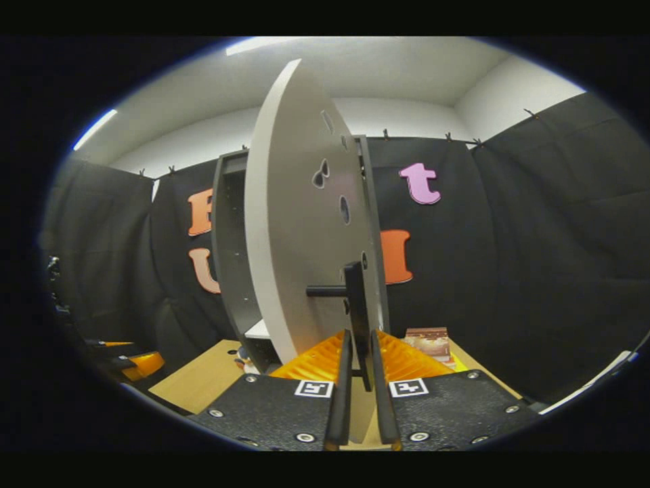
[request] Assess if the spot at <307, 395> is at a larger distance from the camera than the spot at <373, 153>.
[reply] No
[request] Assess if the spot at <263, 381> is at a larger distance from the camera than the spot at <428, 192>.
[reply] No
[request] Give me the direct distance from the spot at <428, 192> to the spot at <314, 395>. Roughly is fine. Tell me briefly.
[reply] Roughly 408 millimeters.
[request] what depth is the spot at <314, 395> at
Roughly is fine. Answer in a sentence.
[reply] That's 60 millimeters.
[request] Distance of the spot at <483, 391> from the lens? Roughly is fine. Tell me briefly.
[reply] Roughly 42 millimeters from the viewpoint.
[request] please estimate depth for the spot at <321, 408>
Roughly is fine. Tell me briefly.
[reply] Approximately 52 millimeters.
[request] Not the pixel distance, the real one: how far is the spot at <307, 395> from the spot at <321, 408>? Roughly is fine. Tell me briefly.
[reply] About 9 millimeters apart.
